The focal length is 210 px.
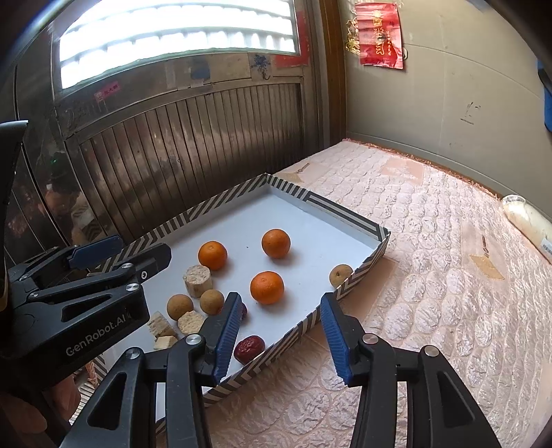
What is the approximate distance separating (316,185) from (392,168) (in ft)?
0.689

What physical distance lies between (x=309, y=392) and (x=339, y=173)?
384 mm

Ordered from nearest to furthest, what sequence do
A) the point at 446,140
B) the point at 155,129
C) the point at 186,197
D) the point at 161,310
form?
the point at 161,310, the point at 155,129, the point at 186,197, the point at 446,140

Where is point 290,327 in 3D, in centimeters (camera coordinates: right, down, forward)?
(1.2, 7.4, 18.0)

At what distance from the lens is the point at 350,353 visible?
68mm

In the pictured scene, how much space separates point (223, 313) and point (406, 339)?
0.543 feet

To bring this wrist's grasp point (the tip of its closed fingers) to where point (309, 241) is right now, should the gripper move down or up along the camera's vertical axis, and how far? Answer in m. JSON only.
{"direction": "up", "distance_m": 0.041}

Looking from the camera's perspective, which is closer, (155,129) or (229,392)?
(229,392)

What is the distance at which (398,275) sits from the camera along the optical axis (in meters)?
0.207

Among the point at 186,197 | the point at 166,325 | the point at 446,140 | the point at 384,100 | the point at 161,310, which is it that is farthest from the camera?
the point at 384,100

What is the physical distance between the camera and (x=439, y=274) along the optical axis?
201 millimetres

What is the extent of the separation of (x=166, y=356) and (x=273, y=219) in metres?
0.250

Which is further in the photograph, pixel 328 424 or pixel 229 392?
pixel 229 392

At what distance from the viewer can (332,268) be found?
0.226m

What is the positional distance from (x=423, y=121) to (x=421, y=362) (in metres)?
0.777

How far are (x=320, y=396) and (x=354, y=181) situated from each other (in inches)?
14.09

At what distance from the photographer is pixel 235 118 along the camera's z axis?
416mm

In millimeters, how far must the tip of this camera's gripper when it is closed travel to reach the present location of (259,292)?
61

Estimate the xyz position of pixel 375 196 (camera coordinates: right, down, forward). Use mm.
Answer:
(166, -82, 328)

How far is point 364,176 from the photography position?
1.263ft

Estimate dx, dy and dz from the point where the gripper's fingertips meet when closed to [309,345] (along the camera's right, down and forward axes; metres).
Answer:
(0.027, 0.050, 0.038)

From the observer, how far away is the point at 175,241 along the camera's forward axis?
11.11 inches

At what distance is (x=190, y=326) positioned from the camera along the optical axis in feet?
0.563

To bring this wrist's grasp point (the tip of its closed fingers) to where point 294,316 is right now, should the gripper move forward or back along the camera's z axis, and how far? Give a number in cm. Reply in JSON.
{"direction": "forward", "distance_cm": 5.9}

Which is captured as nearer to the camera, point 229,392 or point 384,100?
point 229,392

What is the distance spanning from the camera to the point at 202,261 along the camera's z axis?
225mm

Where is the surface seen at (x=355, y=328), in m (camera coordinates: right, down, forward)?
(0.034, 0.036, 0.082)
